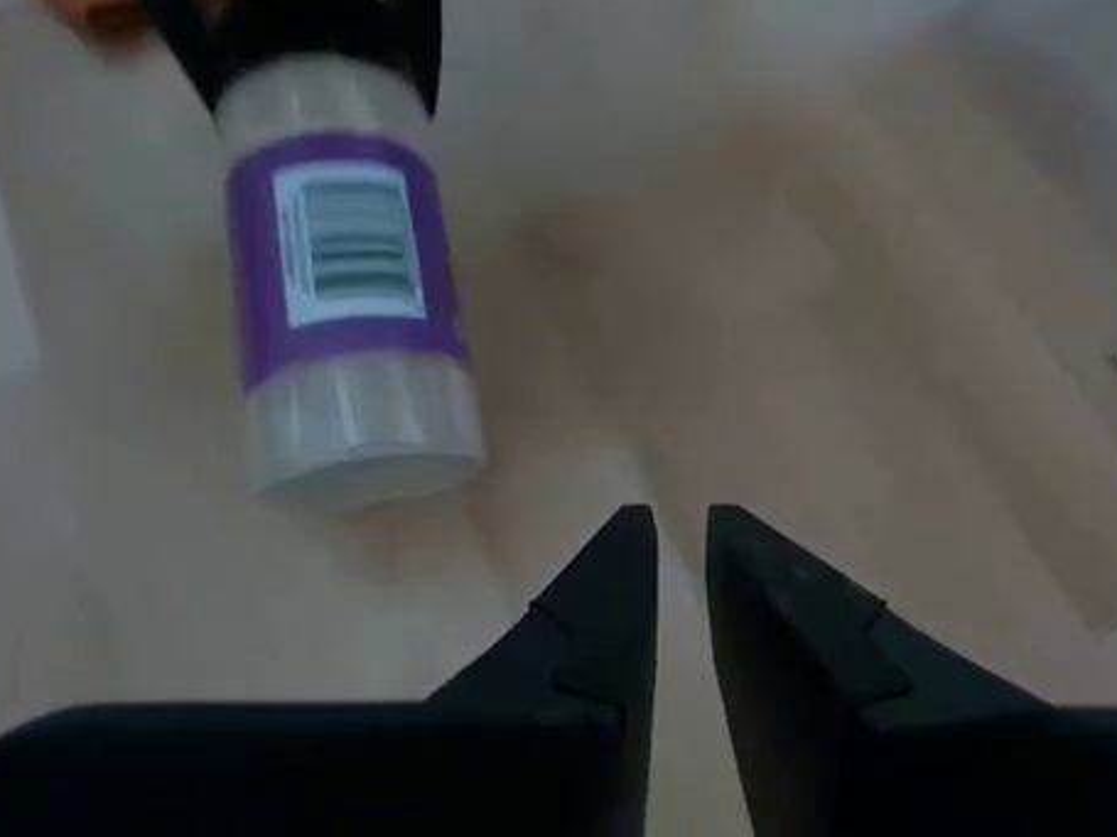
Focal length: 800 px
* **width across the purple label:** 4.4 centimetres
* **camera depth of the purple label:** 15.8 centimetres
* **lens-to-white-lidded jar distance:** 15.4 centimetres
